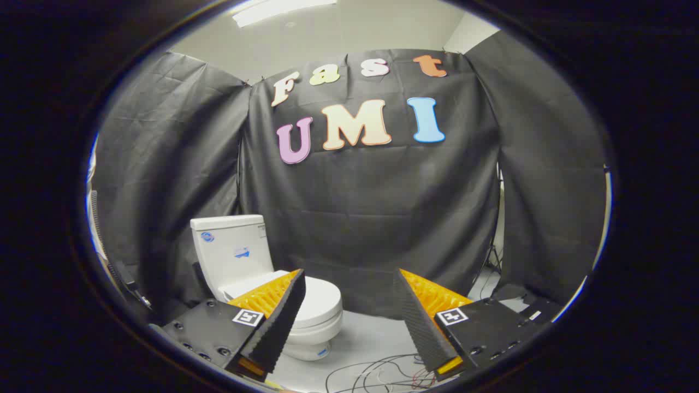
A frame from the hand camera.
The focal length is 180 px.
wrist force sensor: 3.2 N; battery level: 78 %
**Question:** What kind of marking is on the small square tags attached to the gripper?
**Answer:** A black and white fiducial marker pattern

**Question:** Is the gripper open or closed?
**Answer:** It is open

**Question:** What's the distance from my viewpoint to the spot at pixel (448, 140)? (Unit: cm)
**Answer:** around 71.2 cm

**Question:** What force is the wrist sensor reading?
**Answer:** 3.2 N

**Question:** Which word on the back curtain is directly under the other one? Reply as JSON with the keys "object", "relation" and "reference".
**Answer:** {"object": "UMI", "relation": "under", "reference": "Fast"}

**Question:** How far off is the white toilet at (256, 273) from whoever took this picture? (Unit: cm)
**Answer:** around 61.2 cm

